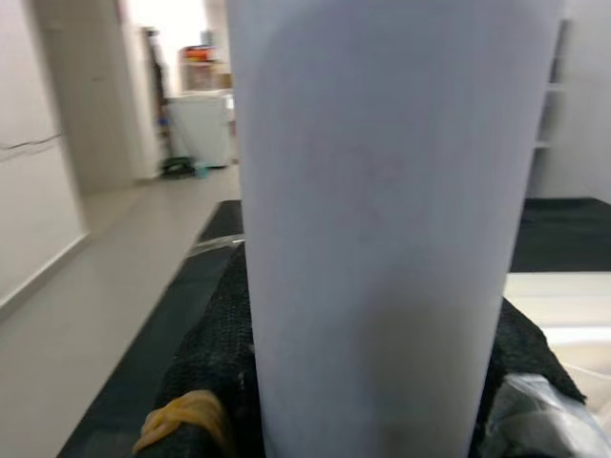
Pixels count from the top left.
The real-world distance between the point at (245, 335) and the point at (106, 400) is approximately 377 millimeters.
Measured from the camera, the point at (469, 77) is 49 millimeters away.
In the comparison between the point at (343, 198) and the point at (106, 400), the closer to the camera is the point at (343, 198).
Measured from the camera, the point at (245, 335) is 63 millimeters away.
Looking through the camera, the point at (453, 148) is about 53 millimeters away.
The camera is separated from the point at (228, 355) by 60 millimeters.
The distance of the point at (453, 148) from the point at (343, 198) is about 17 millimeters.
The camera is separated from the point at (423, 83) by 49 millimeters.
